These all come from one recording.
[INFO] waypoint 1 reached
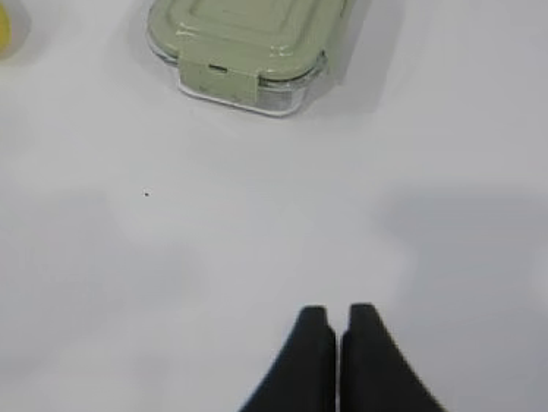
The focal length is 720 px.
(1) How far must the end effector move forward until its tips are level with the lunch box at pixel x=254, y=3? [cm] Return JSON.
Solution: {"value_cm": 33.0}
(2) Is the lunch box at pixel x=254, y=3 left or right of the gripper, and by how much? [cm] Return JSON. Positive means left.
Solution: {"left_cm": 4.1}
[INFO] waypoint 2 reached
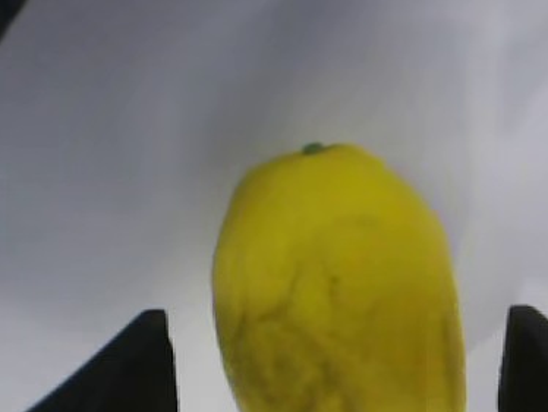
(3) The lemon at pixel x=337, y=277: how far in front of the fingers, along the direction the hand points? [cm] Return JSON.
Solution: {"value_cm": 0.9}
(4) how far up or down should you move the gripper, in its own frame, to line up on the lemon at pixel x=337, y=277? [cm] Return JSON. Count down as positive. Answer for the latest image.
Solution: {"down_cm": -1.0}
